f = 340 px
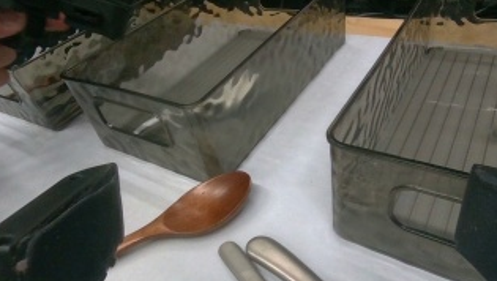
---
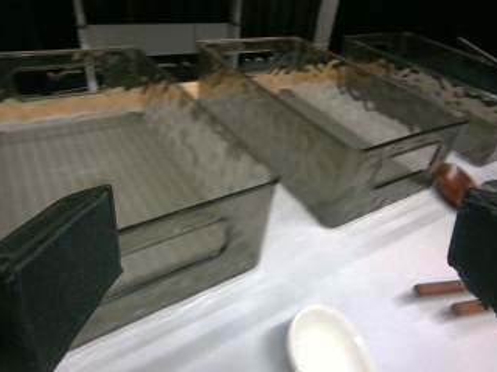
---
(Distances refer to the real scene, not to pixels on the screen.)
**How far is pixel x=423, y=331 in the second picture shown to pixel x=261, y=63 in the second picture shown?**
About 372 mm, straight-line.

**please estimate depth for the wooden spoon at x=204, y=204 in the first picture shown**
It's 230 mm away.

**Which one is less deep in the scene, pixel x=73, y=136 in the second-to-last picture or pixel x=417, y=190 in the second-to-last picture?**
I'd say pixel x=417, y=190 in the second-to-last picture.

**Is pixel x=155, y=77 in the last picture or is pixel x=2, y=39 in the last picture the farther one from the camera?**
Pixel x=2, y=39 in the last picture is the more distant one.

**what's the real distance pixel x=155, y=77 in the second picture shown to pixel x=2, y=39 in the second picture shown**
Straight line: 1486 mm.

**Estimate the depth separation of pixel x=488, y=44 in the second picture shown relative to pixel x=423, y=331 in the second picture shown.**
869 mm.

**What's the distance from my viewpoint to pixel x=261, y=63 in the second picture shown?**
Somewhere near 460 mm.

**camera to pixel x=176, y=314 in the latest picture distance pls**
Roughly 203 mm.

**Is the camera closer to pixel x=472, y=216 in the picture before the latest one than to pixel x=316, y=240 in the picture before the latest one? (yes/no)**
Yes

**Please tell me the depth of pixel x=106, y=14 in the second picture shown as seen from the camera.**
1778 mm.

